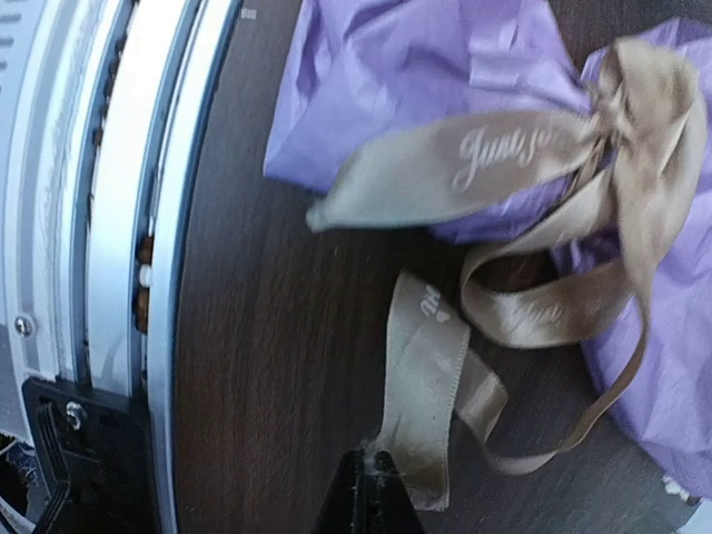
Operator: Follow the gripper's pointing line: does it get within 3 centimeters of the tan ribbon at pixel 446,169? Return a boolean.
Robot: false
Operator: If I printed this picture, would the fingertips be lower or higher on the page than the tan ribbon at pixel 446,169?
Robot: lower
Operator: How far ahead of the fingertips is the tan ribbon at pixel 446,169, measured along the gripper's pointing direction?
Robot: about 3 centimeters
